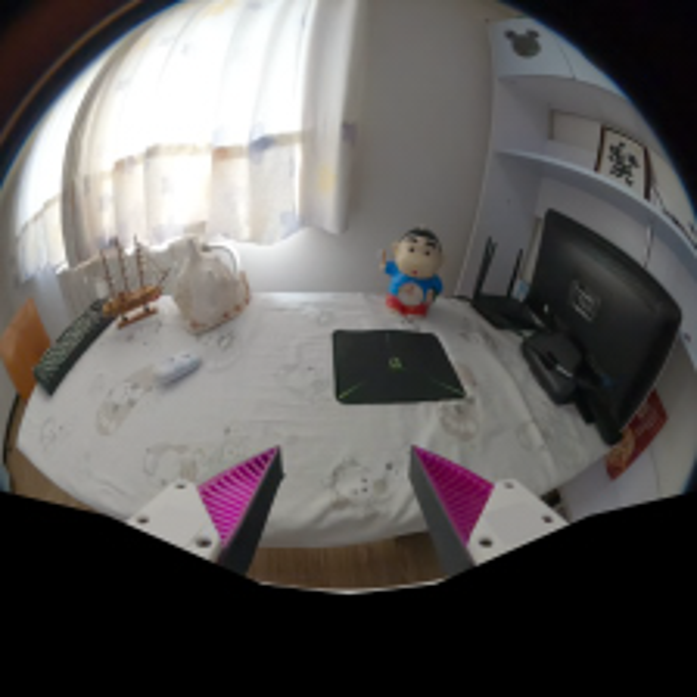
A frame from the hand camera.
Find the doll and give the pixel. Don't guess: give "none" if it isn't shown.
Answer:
column 412, row 275
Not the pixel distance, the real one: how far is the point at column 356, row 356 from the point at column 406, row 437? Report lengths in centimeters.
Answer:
About 20.1 centimetres.
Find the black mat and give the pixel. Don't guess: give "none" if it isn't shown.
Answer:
column 399, row 368
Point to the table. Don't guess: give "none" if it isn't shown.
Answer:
column 297, row 421
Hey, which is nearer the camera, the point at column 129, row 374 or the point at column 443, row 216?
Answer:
The point at column 129, row 374.
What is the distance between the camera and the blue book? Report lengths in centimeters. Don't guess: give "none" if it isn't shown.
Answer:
none
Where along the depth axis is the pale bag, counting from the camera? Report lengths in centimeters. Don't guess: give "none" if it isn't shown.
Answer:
About 51.7 centimetres.
